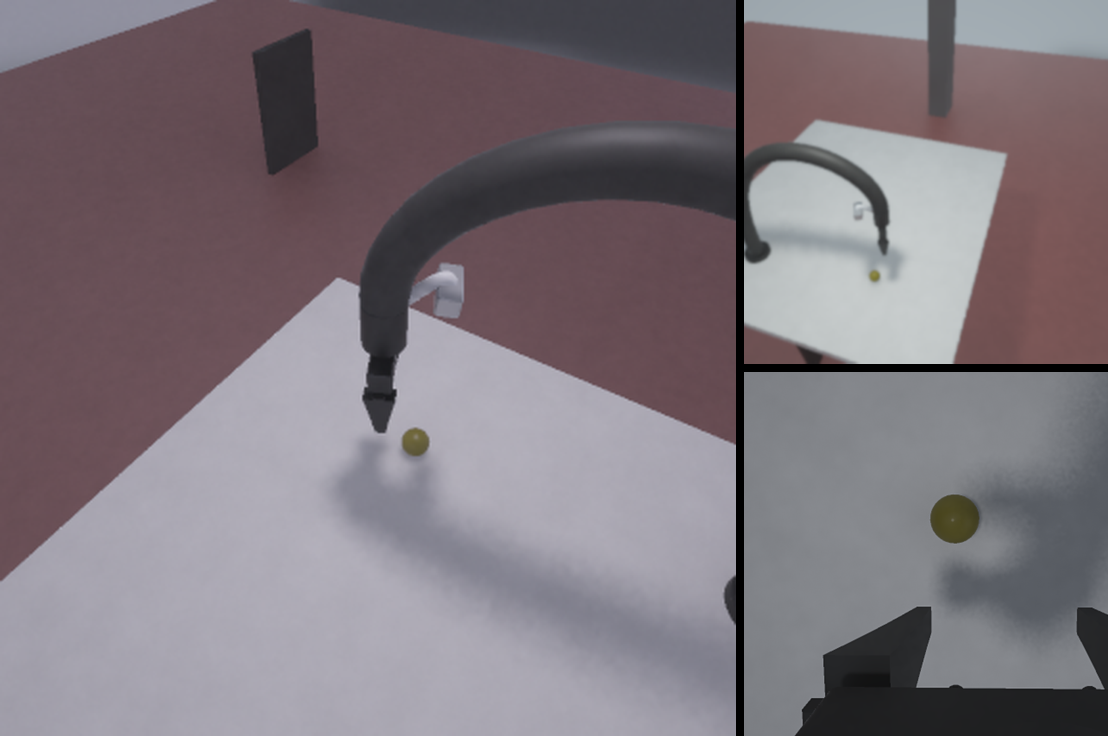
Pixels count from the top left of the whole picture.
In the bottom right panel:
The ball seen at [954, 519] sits 4.3 in from the gripper's fingertips.
